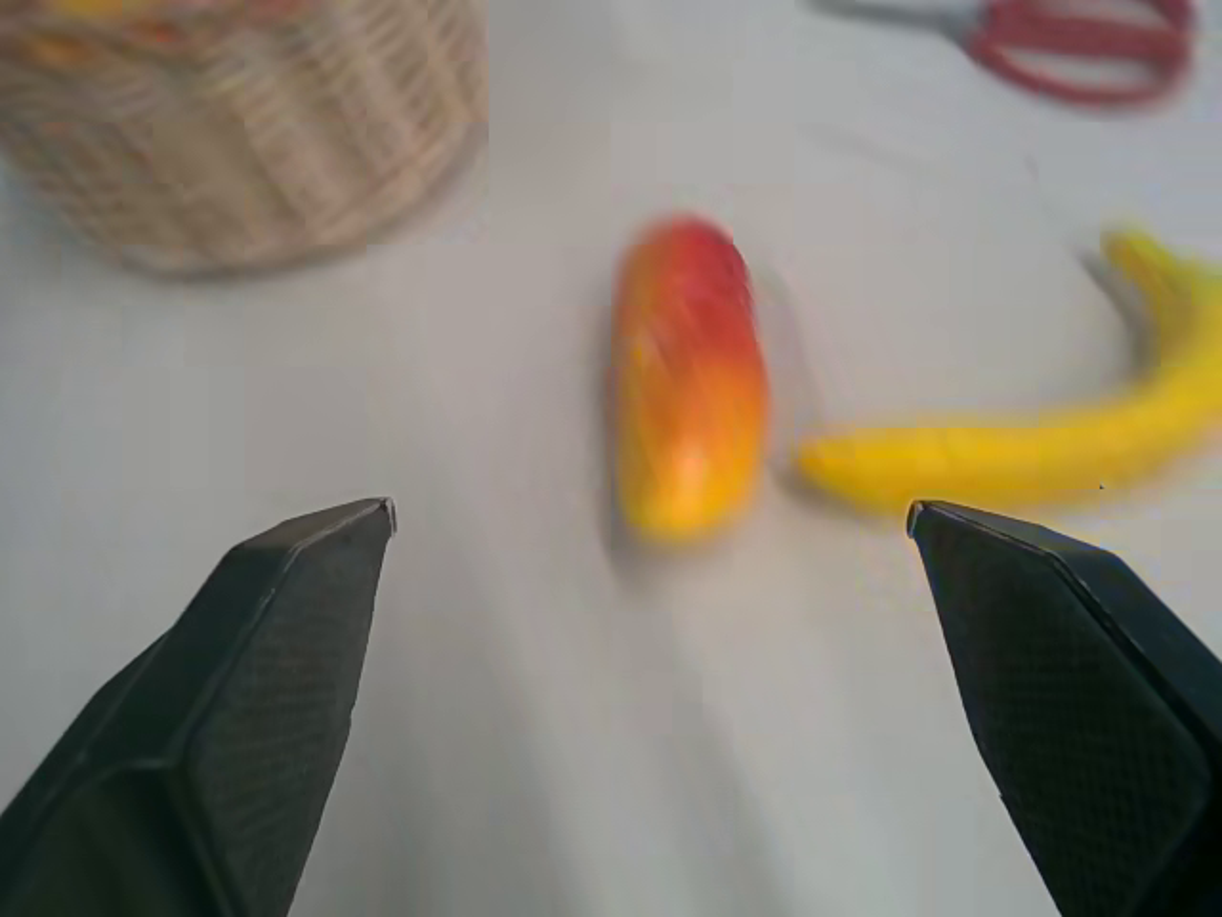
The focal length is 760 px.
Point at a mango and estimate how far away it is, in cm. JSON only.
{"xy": [686, 373], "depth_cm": 21.5}
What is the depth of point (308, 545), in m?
0.075
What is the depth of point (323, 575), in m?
0.079
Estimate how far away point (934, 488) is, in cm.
22.3
